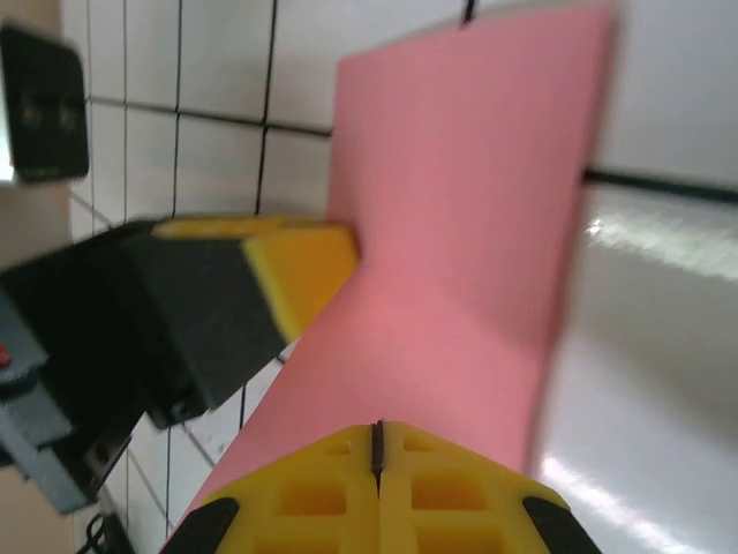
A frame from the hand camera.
> When you look at this photo, can you tell me which of the two, the point at (231, 485) or the point at (428, 178), is positioned farther away from the camera that took it?
the point at (428, 178)
> How far apart, point to point, are the point at (191, 177) and the point at (231, 485) in cm?
22.6 cm
> Am I right that the point at (191, 177) is closer to the camera than the point at (499, 170), or not?
no
